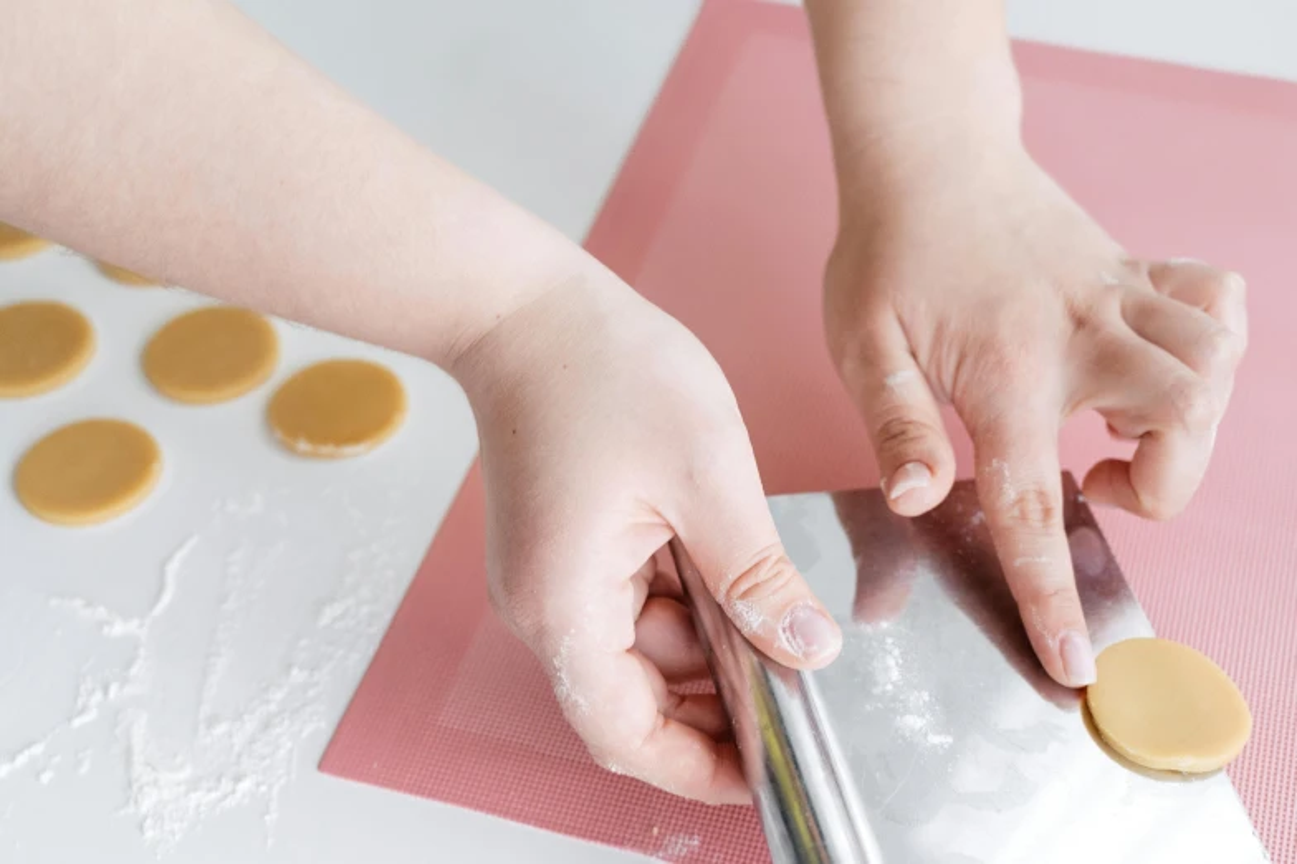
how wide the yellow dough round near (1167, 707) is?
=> ~4.3 centimeters
